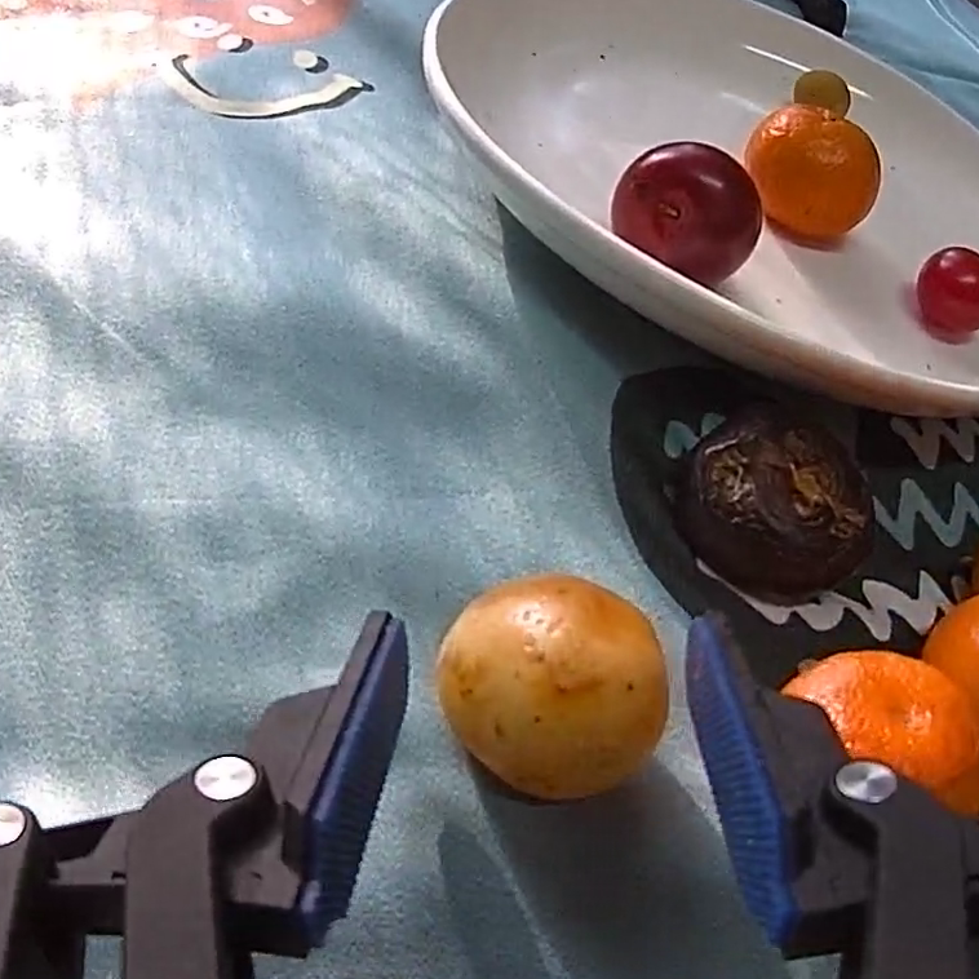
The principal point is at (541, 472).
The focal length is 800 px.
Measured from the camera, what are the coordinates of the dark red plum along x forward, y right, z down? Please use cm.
(19.1, 3.5, -5.4)
